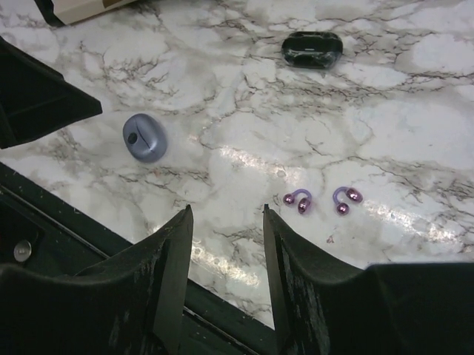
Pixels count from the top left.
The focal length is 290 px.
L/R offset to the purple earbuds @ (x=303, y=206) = Right 7.2 centimeters.
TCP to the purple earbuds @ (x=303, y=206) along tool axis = 8.7 centimeters.
